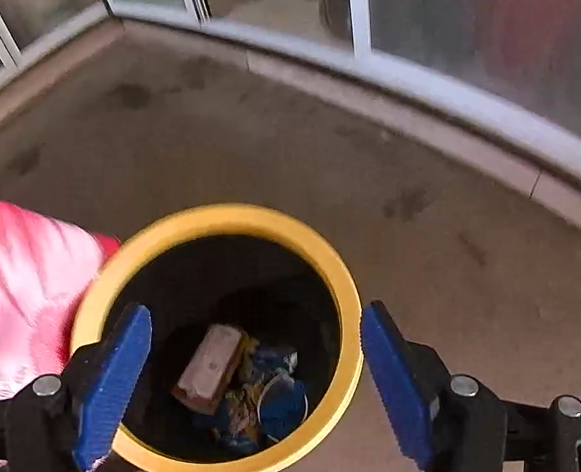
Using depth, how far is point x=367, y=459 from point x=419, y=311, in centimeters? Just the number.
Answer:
24.3
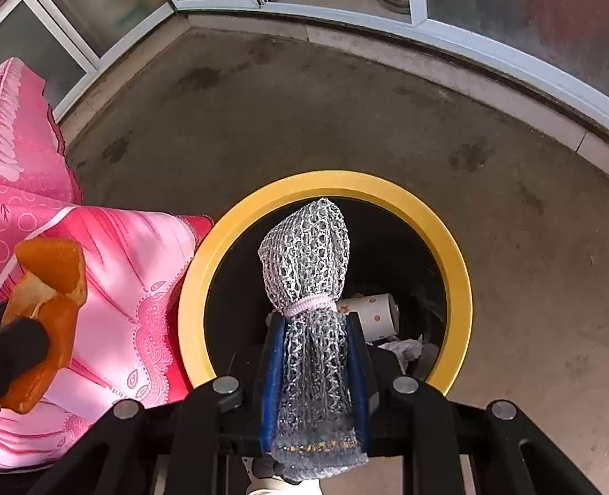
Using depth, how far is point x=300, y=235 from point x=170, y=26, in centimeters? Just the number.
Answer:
154.8
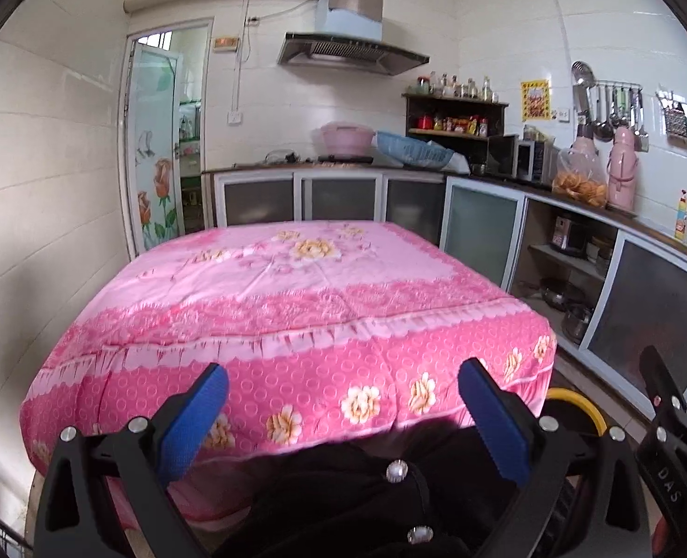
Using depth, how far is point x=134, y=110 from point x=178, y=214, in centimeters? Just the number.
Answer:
107.1
